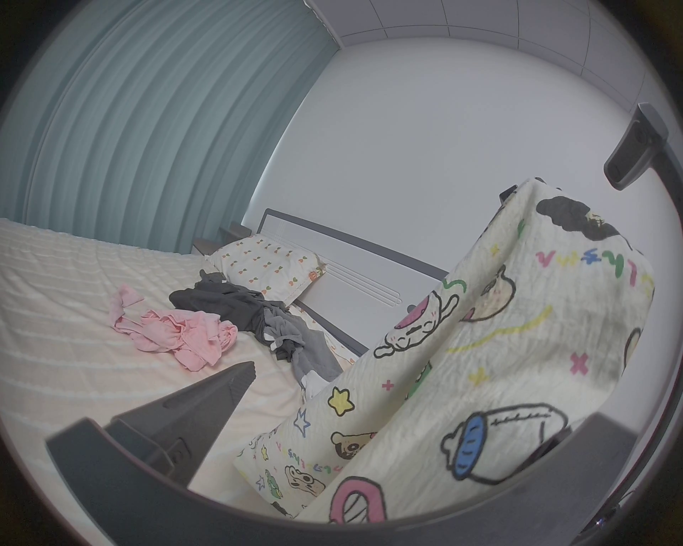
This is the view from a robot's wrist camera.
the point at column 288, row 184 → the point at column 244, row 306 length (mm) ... 1019
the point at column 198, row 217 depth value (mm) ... 1204
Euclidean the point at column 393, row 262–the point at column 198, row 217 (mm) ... 1473
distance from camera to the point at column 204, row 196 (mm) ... 1158
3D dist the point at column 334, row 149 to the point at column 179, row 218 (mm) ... 1189
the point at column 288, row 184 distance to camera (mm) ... 1229
